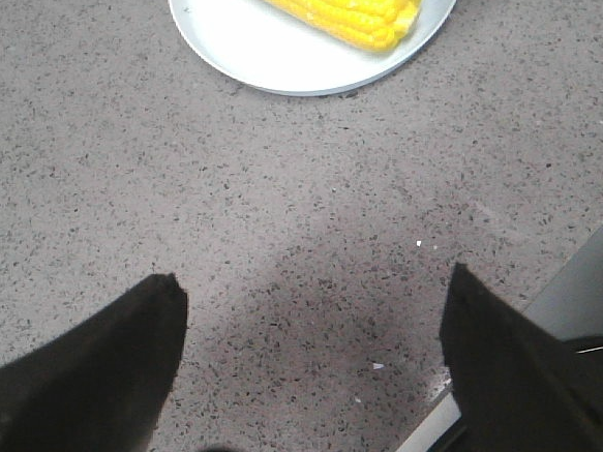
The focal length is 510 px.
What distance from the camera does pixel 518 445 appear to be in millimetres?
85

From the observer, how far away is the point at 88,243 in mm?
291

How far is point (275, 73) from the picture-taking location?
0.300m

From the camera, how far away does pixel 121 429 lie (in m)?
0.090

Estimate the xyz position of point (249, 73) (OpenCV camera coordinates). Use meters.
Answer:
(-0.031, -0.091, 0.300)

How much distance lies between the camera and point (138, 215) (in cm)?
29.2

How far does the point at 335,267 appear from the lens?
0.268m

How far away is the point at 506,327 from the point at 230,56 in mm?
264

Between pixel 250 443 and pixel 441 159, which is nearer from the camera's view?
pixel 250 443

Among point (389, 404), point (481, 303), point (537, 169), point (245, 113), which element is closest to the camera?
point (481, 303)

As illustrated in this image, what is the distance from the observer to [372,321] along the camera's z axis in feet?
0.843

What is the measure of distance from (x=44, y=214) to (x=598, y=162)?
1.013 ft

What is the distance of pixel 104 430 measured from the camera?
0.085 metres

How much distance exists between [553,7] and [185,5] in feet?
0.745

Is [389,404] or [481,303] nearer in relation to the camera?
[481,303]

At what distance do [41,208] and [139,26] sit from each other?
0.134 meters

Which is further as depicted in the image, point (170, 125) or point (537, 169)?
point (170, 125)

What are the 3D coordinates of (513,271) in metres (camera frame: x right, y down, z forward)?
(0.107, 0.023, 0.255)

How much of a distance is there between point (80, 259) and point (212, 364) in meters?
0.097

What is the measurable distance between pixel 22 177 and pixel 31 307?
0.081 m

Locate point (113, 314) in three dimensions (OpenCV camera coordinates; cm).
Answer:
(-3.3, 1.6, 9.2)

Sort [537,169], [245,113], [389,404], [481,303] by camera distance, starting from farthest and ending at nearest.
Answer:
[245,113], [537,169], [389,404], [481,303]

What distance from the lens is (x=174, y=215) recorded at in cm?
28.9
